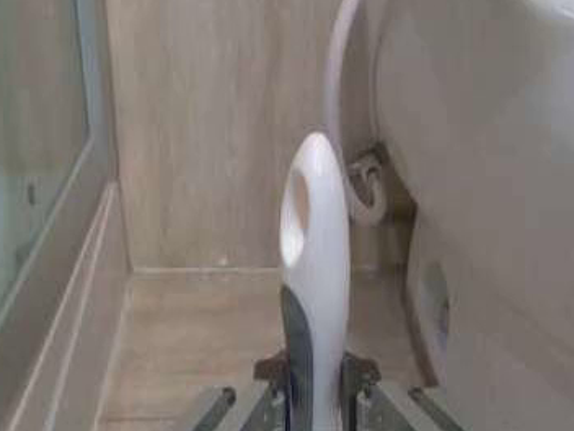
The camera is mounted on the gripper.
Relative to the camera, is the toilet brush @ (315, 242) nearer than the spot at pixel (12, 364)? yes
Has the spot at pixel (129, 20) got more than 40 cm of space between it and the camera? yes
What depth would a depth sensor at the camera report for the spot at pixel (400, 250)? 84.5 cm
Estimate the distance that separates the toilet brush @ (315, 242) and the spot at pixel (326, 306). 1.7 cm
